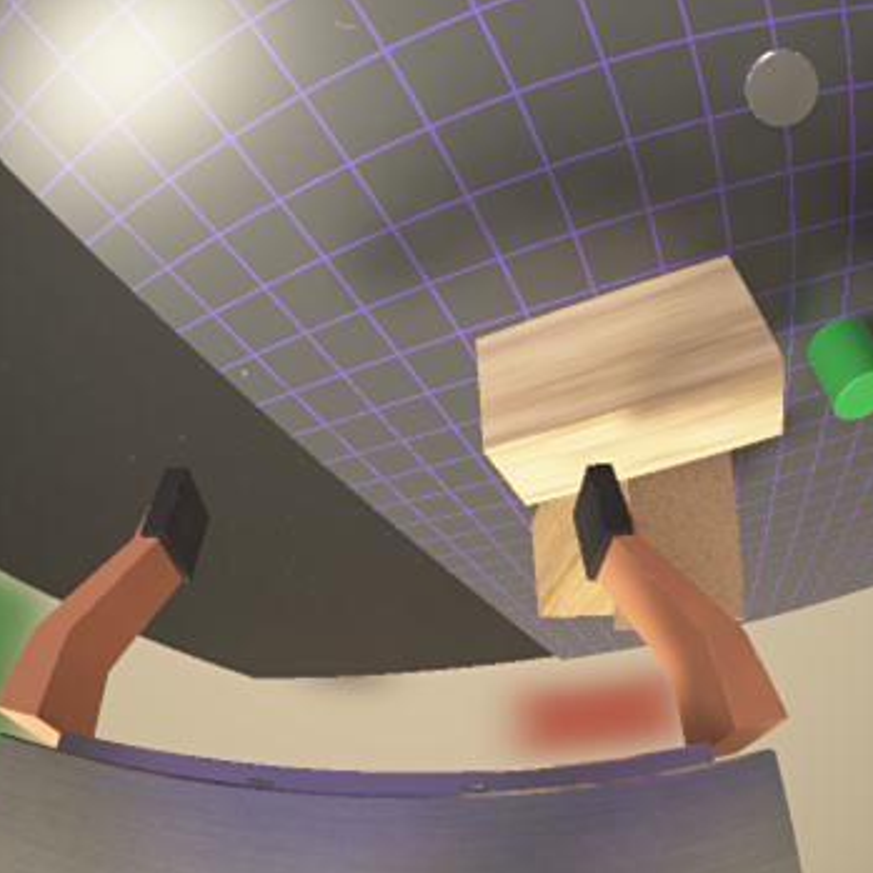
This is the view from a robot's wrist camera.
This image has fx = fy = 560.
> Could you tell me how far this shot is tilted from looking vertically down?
about 54°
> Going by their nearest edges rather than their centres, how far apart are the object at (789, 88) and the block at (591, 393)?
about 49 mm
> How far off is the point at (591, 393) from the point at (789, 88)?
about 110 mm
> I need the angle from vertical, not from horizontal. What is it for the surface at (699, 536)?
about 17°
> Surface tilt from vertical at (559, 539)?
about 0°
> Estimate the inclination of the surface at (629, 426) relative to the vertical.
about 90°
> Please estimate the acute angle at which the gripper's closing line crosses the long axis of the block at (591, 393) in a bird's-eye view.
about 28°
